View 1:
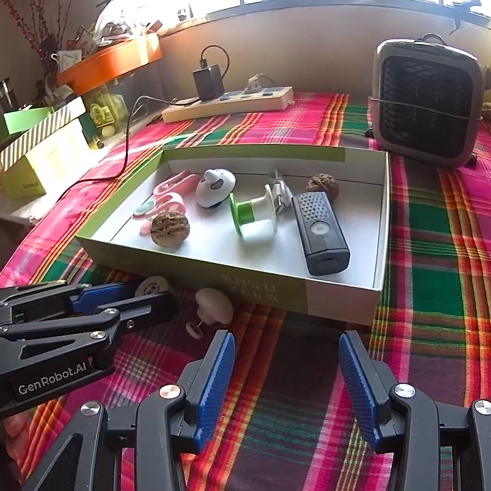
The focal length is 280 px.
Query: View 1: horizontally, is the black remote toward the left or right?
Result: Right.
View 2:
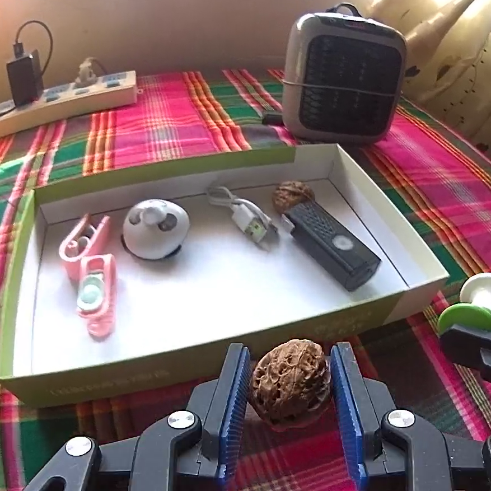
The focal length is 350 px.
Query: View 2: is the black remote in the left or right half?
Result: Right.
